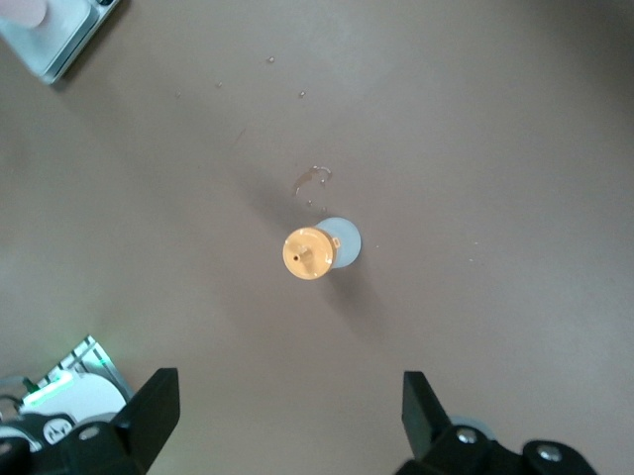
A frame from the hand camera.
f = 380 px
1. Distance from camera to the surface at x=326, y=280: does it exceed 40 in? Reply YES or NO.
NO
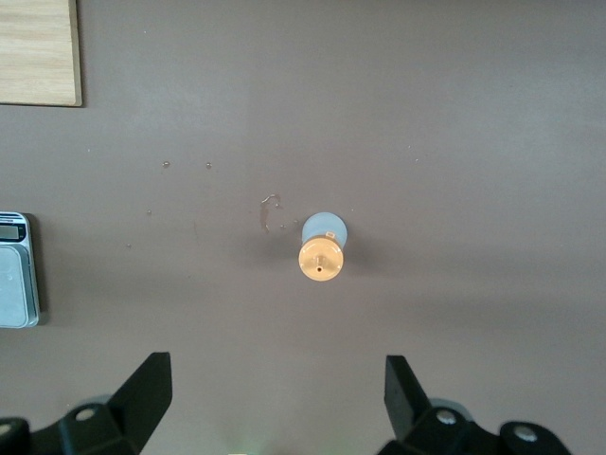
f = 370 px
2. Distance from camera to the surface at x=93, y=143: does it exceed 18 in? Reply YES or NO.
YES
